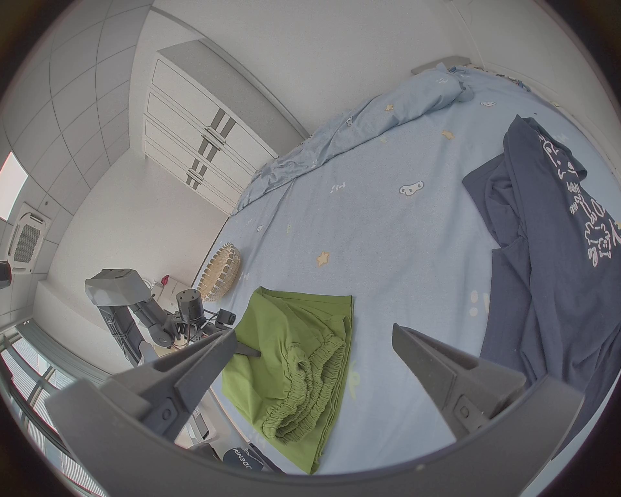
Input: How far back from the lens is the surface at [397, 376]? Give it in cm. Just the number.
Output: 16.4
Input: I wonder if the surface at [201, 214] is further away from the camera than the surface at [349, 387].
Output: yes
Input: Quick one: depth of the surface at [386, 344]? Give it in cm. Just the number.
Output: 19.6
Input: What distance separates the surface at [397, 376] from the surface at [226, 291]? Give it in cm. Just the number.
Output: 56.1
